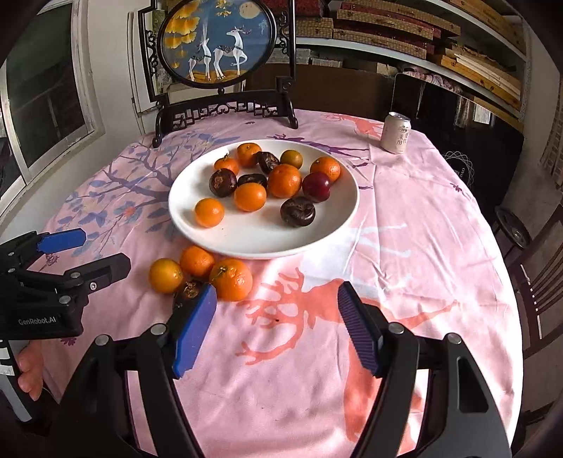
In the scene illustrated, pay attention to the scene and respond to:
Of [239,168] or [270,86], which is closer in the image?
[239,168]

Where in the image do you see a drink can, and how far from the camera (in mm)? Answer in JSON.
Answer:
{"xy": [397, 131], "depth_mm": 390}

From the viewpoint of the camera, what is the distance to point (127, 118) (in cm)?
104.1

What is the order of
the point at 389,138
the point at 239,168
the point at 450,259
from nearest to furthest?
the point at 450,259 < the point at 239,168 < the point at 389,138

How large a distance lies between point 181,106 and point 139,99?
3.402 feet

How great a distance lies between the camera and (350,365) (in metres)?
0.151

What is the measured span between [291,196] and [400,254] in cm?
15.8

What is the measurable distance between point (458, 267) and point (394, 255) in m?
0.101

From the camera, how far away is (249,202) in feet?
0.847

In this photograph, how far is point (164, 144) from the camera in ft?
1.559

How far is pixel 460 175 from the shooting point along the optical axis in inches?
35.48

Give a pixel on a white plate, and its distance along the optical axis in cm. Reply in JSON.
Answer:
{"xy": [260, 239], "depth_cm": 24.4}

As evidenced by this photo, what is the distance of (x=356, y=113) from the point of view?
100.8 centimetres

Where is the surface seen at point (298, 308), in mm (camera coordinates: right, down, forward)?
(19, 73, 193)

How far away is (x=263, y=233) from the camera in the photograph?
9.84 inches

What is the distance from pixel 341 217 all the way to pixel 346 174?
0.290ft

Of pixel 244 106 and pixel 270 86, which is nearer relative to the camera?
pixel 244 106

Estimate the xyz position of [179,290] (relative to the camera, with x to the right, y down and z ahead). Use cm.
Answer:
(-9.3, 5.7, 18.4)

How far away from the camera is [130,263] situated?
0.126 meters
